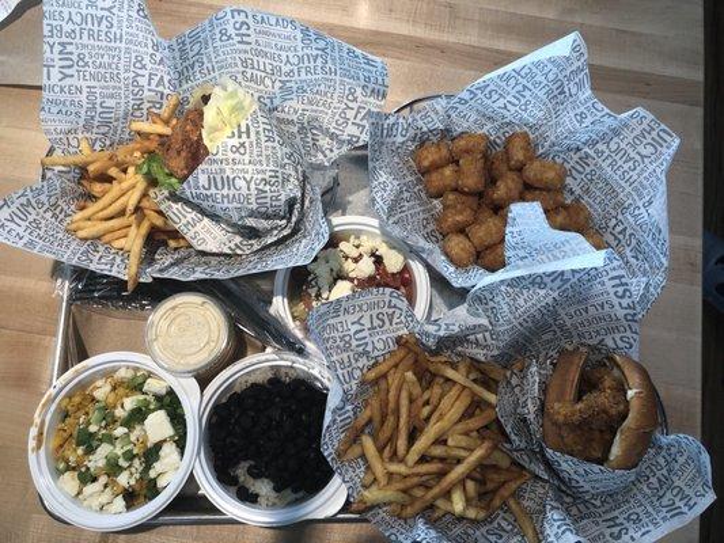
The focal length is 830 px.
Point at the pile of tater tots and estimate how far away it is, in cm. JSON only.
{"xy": [493, 194], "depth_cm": 68.1}
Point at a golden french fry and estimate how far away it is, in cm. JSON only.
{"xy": [448, 481], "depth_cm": 59.4}
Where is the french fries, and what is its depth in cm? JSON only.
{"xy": [435, 439], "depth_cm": 60.7}
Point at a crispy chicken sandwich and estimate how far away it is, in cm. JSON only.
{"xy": [601, 409], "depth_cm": 54.9}
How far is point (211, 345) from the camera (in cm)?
64.8
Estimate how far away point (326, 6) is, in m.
0.778
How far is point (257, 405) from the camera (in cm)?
64.1
